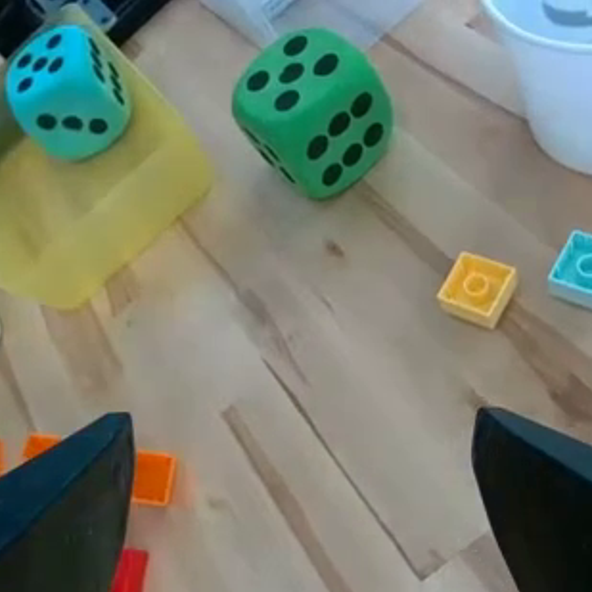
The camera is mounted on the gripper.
If a person looks straight into the lens, is the teal die at (66, 94) on their left side relative to the green die at (309, 102)?
A. yes B. no
=> B
Which side of the frame, left or right, holds the yellow block at (479, 286)?
A. right B. left
=> A
Would the left-right distance between the teal die at (66, 94) and the green die at (309, 102) start shrinking if the teal die at (66, 94) rolled toward the right of the picture?
A. no B. yes
=> B
If the teal die at (66, 94) and the yellow block at (479, 286) were each packed in a box cut exactly to size, which box would the yellow block at (479, 286) go into, the smaller box or the bigger box?
A. the bigger box B. the smaller box
=> B
If something struck the yellow block at (479, 286) on its left as seen in the photo, would the yellow block at (479, 286) move toward the edge or the middle of the frame?
A. the middle B. the edge
=> B
Which is safer from a crop that removes the bottom part of the photo, the teal die at (66, 94) or the yellow block at (479, 286)?
A. the yellow block B. the teal die
=> B
